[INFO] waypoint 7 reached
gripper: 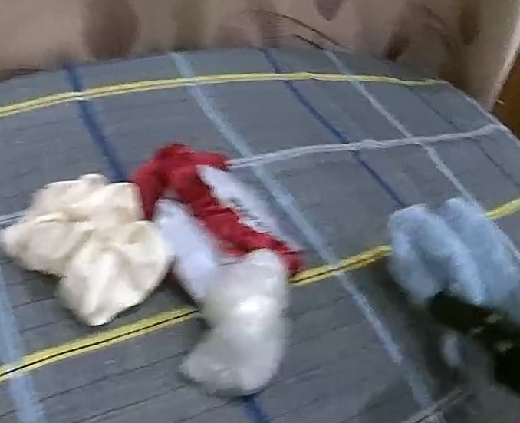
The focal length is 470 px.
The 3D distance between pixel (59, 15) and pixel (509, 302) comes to 39 cm.
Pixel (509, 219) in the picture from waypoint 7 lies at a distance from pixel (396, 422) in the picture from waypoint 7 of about 28 cm.
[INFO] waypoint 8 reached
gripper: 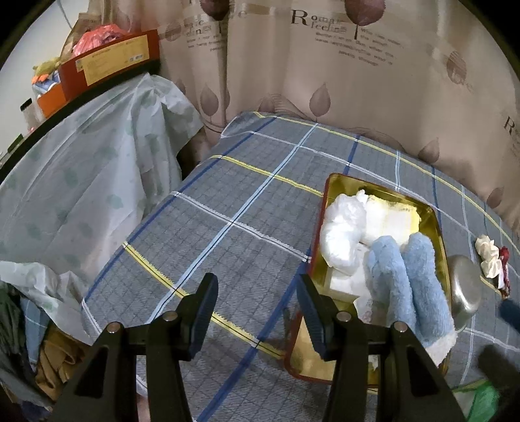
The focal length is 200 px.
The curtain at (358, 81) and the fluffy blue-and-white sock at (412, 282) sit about 40 cm from each other.
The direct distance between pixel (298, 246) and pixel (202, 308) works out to 16 cm.
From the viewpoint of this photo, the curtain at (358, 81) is 30 cm away.
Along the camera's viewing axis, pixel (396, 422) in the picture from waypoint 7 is 24 cm out.
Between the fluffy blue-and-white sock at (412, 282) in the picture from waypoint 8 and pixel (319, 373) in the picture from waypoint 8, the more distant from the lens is pixel (319, 373) in the picture from waypoint 8.
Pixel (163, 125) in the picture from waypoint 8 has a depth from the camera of 58 cm.
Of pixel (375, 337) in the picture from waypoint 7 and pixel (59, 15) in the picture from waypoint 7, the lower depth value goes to pixel (375, 337) in the picture from waypoint 7.
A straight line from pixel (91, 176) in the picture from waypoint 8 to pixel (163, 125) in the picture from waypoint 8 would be 30 cm long.
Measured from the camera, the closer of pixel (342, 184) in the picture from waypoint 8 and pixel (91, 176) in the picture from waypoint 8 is pixel (342, 184) in the picture from waypoint 8.
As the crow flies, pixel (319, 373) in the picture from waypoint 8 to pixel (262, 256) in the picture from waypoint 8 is 14 cm.
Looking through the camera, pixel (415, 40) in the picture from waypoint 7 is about 65 cm away.
